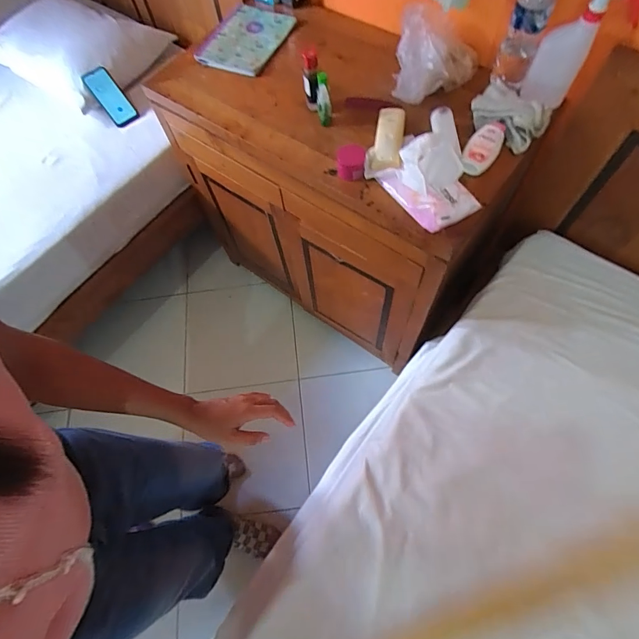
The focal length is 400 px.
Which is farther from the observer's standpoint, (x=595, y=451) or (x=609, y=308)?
(x=609, y=308)

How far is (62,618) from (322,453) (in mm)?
922

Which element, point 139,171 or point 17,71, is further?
point 17,71

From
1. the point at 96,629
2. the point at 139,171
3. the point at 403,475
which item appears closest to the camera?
the point at 96,629

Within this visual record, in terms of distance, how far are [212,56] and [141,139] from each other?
0.40m

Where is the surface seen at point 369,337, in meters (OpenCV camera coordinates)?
(0.155, 0.056, 1.228)

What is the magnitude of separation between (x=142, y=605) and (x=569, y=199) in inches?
44.19

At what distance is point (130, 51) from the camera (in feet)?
3.88

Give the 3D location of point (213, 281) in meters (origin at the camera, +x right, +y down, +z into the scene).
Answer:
(-0.404, -0.146, 1.525)

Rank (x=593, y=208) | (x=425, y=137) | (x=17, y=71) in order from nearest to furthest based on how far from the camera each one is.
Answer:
(x=425, y=137)
(x=593, y=208)
(x=17, y=71)

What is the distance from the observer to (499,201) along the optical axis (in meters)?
0.99

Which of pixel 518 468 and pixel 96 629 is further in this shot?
pixel 518 468

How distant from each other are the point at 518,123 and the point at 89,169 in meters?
1.13

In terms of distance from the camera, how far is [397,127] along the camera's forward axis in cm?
77.7

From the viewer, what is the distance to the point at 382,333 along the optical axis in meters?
1.12

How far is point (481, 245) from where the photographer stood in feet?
3.53

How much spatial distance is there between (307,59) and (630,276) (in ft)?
2.73

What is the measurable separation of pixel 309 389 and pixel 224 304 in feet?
1.50

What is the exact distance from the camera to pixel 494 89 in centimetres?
80.2

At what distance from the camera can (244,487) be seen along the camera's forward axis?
123.8 cm

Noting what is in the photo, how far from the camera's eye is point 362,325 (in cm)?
118.3

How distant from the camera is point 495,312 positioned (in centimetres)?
87.4

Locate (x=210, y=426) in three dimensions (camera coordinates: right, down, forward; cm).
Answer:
(-14.9, 14.7, 54.7)
